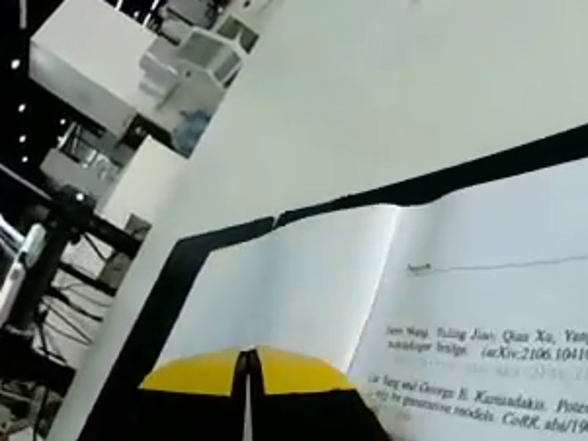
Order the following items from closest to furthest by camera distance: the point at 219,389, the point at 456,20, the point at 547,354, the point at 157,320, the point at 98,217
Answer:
the point at 547,354
the point at 219,389
the point at 456,20
the point at 157,320
the point at 98,217

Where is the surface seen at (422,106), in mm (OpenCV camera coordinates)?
(55, -46, 163)

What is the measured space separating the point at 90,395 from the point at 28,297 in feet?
0.591

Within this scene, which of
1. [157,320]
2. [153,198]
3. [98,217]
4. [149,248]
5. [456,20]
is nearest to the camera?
[456,20]

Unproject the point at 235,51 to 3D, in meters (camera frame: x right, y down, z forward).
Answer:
(-0.424, -1.268, 2.894)

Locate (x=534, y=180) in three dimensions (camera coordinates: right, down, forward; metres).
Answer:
(0.056, -0.007, 0.084)

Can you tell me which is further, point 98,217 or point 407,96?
point 98,217

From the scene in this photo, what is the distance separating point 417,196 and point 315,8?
0.389m

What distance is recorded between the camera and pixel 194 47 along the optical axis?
9.848ft

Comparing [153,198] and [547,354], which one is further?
[153,198]

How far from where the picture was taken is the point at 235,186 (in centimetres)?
31.9

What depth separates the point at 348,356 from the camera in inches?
4.30

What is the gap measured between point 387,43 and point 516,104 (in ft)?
0.416

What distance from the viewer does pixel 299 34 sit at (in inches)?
17.16

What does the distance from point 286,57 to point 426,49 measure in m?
0.269

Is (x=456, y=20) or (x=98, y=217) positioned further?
(x=98, y=217)

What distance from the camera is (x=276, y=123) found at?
322 mm

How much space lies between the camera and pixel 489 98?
0.129 metres

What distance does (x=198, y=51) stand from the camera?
3.021m

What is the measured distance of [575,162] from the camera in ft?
0.249

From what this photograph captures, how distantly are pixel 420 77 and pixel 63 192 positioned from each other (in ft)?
1.810

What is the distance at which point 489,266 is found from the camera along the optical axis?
0.084m

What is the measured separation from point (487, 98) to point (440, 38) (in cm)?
6.4
